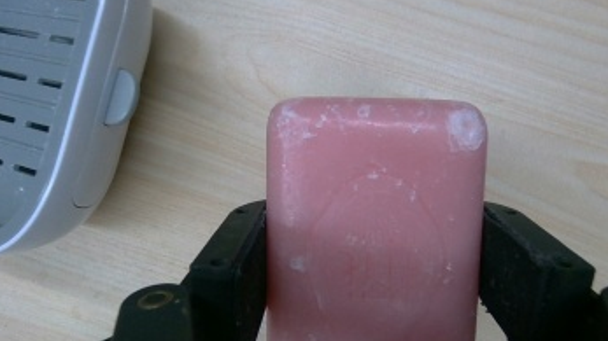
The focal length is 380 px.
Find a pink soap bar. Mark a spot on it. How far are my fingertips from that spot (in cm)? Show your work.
Where the fingertips would meet: pixel (367, 226), depth: about 11.2 cm
Pink soap bar: pixel (377, 160), depth: about 8.2 cm
Forward = object depth - fingertip depth = 8.2 - 11.2 = -3.0 cm
Right of the fingertips: about 0.0 cm
Down from the fingertips: about -1.6 cm
Total distance = sqrt(forward^2 + right^2 + down^2) = sqrt((-3.0)^2 + 0.0^2 + (-1.6)^2) = 3.4 cm
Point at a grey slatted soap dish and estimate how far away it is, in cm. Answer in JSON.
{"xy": [58, 46], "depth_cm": 13.6}
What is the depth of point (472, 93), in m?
0.173
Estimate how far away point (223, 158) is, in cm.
17.4
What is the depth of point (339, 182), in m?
0.083
